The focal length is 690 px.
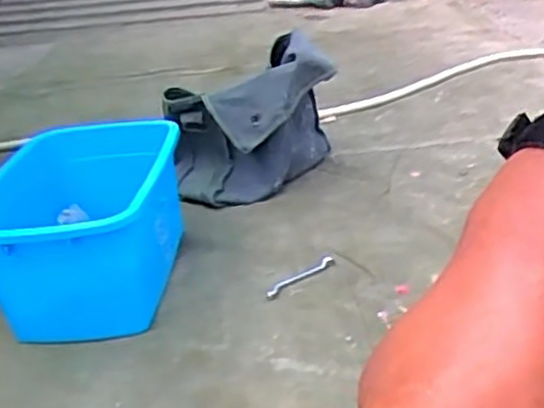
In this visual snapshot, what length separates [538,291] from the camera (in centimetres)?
22.9

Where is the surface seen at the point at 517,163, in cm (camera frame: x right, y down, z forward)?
(9.8, -1.6, 27.0)

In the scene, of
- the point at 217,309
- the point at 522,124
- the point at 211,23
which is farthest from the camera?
the point at 211,23

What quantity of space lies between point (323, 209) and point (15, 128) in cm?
115.1

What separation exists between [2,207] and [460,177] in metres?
0.854

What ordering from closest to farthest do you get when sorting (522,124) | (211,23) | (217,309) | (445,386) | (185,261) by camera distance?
(445,386), (522,124), (217,309), (185,261), (211,23)

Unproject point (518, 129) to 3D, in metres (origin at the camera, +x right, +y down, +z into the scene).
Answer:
(0.108, -0.033, 0.295)

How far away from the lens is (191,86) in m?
2.253

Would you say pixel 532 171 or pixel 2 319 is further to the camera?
pixel 2 319

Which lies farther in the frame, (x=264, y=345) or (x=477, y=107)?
(x=477, y=107)

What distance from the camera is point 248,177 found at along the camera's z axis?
4.537 ft

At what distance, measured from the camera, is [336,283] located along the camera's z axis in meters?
1.097

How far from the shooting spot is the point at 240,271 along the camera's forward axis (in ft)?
3.807

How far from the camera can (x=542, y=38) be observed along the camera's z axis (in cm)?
210.7

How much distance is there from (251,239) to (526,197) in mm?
1029

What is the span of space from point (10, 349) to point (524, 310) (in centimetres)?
95.2

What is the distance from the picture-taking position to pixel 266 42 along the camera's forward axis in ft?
7.973

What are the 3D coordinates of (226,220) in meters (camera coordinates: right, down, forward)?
(-0.089, 0.033, 1.340)

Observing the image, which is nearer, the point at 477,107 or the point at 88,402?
the point at 88,402

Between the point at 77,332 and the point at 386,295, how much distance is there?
0.464 metres

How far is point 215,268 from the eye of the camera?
118.5cm

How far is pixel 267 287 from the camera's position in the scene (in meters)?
1.102

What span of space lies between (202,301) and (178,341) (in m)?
0.096
